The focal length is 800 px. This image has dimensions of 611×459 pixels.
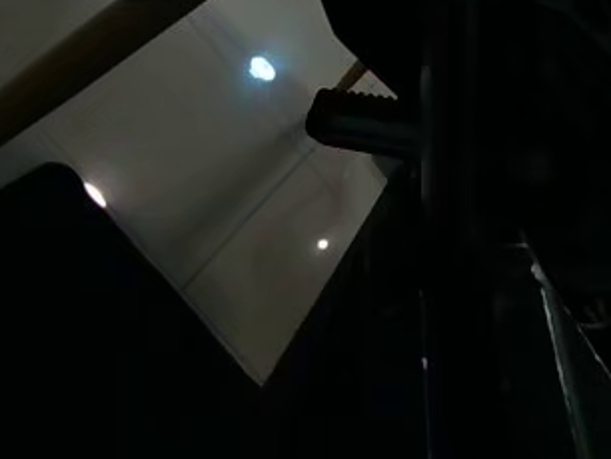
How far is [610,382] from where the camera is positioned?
7.3cm

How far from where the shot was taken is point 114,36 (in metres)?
0.612

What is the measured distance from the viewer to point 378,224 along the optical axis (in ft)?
0.292

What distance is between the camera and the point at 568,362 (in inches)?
2.86

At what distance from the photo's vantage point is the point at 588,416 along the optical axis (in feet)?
0.231

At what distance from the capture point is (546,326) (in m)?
0.074
